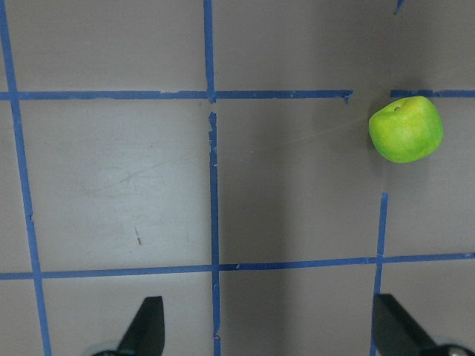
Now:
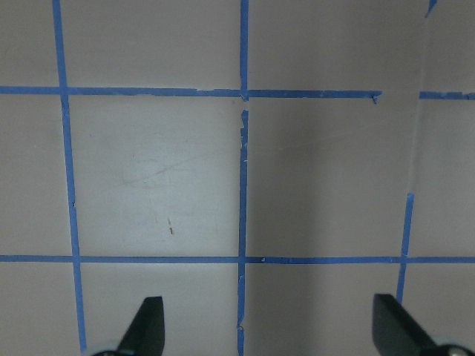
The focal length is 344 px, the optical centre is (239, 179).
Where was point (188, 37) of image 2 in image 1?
[148, 35]
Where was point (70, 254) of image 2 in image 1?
[30, 270]
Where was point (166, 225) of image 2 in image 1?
[133, 236]
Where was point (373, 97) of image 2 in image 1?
[344, 96]
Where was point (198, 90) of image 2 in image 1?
[162, 93]
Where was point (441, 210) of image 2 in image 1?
[414, 209]
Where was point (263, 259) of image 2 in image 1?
[237, 266]
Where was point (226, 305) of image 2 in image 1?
[201, 316]
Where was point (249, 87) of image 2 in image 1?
[215, 89]
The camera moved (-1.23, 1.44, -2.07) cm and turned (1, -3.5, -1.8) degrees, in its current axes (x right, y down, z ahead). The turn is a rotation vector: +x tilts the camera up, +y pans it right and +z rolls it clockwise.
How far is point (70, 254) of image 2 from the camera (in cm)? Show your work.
Same point in image 1: (30, 270)
Lens distortion: small
Without the rotation = (30, 270) rotated by (-1, 3.5, 1.8) degrees = (54, 267)
Parallax in x = 54 - 70 = -16 px
Pixels from centre = 54 - 239 = -185 px
Depth = (focal length × move right - pixels from centre × move ahead) / parallax = (344 × (-1.23) - (-185) × (-2.07)) / (-16) = (-423.12 - 382.95) / (-16) = -806.07 / (-16) = 50.4 cm
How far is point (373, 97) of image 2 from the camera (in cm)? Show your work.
Same point in image 1: (344, 96)
Lens distortion: small
Without the rotation = (344, 96) rotated by (-1, 3.5, 1.8) degrees = (369, 104)
Parallax in y = 104 - 97 = 7 px, too small to triangulate
Depth by eye ≈ 46.2 cm
